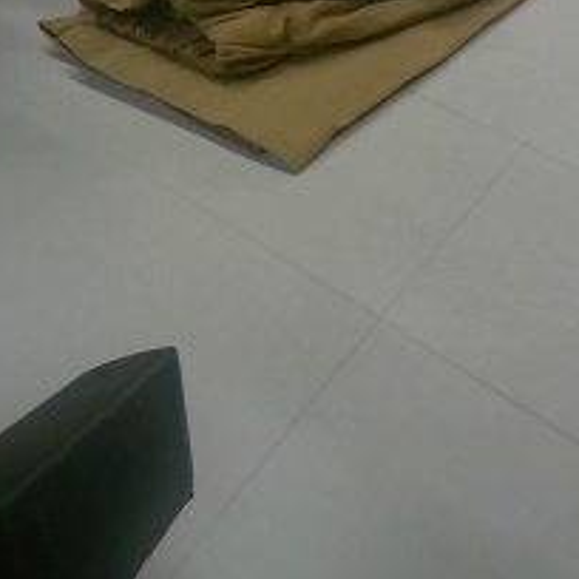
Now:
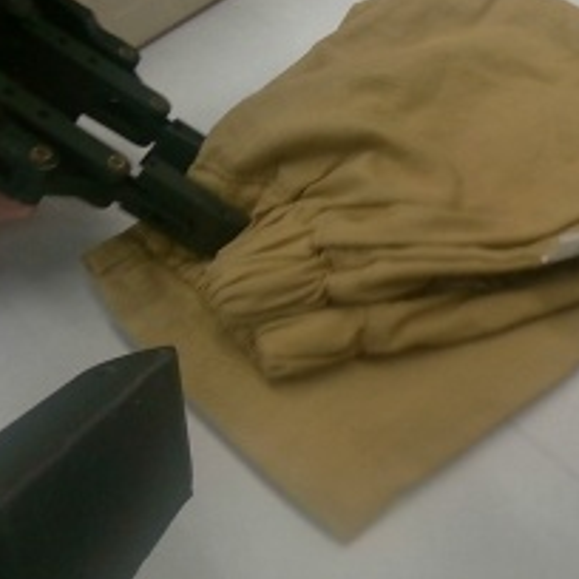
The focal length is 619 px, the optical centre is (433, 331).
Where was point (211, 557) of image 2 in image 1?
[194, 195]
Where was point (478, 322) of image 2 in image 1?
[378, 19]
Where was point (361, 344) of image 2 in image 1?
[289, 37]
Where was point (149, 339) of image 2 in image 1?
[112, 67]
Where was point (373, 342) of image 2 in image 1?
[297, 30]
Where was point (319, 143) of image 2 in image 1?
out of view
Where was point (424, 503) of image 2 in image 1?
[352, 143]
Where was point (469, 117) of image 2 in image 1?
out of view
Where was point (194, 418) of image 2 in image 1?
[162, 117]
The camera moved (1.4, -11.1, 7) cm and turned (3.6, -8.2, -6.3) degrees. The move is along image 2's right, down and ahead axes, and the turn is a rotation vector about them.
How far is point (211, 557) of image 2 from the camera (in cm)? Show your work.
Match in image 1: (194, 195)
Lens distortion: small
With the camera's turn undone = (194, 195) rotated by (-3.6, 8.2, 6.3) degrees = (306, 221)
Parallax in y = 221 - 557 = -336 px
Pixels from centre = 221 - 331 = -110 px
Depth = (focal length * move down - pixels from centre * move ahead) / parallax = (619 * (-11.1) - (-110) * 7) / (-336) = (-6870.9 - (-770)) / (-336) = -6100.9 / (-336) = 18.2 cm
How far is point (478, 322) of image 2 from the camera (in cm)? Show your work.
Match in image 1: (378, 19)
Lens distortion: small
With the camera's turn undone = (378, 19) rotated by (-3.6, 8.2, 6.3) degrees = (498, 67)
Parallax in y = 67 - 322 = -255 px
Pixels from centre = 67 - 331 = -264 px
Depth = (focal length * move down - pixels from centre * move ahead) / parallax = (619 * (-11.1) - (-264) * 7) / (-255) = (-6870.9 - (-1848)) / (-255) = -5022.9 / (-255) = 19.7 cm
